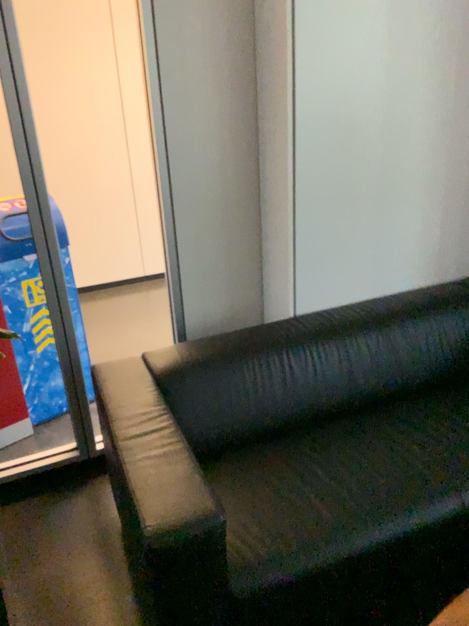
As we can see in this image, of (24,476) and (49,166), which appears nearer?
(24,476)

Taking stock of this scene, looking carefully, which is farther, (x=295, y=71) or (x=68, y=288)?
(x=68, y=288)

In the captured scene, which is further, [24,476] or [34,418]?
[34,418]

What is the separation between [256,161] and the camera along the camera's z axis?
2.09 meters

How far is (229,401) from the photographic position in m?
1.78

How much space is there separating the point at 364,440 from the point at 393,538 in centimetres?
39

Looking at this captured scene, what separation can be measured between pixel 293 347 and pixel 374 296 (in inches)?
21.4

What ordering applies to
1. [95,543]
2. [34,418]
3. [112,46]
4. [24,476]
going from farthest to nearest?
[112,46] > [34,418] > [24,476] > [95,543]

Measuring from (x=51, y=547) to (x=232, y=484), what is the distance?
2.67ft

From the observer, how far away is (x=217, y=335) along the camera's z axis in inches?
87.4

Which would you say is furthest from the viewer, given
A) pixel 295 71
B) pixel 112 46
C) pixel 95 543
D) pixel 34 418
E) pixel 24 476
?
pixel 112 46

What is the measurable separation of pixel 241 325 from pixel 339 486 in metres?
0.94

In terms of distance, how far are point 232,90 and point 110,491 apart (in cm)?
154

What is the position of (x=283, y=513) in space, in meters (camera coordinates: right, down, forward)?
(0.14, 0.57, 1.45)

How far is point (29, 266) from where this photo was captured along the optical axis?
2367 mm

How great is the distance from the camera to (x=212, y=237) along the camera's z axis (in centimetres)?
212

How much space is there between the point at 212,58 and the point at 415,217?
102 cm

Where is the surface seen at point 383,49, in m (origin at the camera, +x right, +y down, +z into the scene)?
(0.53, -0.90, 1.84)

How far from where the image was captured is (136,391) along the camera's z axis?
1631 mm

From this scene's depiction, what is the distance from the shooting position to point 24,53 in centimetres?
352

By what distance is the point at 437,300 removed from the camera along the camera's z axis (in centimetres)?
223

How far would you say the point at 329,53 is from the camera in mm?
1773

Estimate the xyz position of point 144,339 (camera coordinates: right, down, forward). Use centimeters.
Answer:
(-60, 22, 349)
